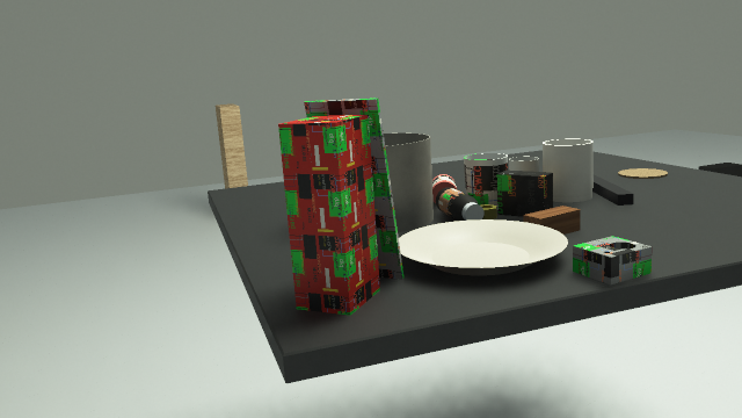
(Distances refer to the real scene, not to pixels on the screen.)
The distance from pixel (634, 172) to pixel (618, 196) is 27.5 cm.
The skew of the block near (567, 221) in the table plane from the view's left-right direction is 30 deg.
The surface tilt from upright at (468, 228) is 62 deg.
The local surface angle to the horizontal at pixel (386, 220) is 79 deg.
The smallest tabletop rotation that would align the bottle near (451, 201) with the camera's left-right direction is 76 deg.
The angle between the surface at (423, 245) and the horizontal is 25 deg.
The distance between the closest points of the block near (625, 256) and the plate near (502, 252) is 1.2 cm.
